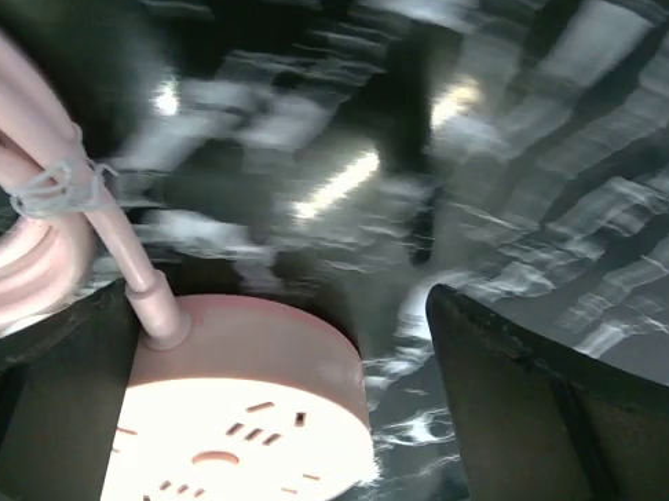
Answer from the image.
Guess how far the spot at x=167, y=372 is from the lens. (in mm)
136 millimeters.

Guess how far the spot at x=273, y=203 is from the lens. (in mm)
134 millimeters.

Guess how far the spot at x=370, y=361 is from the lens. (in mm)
189 millimeters.

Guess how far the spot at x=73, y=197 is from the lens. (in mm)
108 millimeters.

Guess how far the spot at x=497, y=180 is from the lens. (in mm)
137 millimeters.

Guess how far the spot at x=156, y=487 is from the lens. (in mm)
175 millimeters.

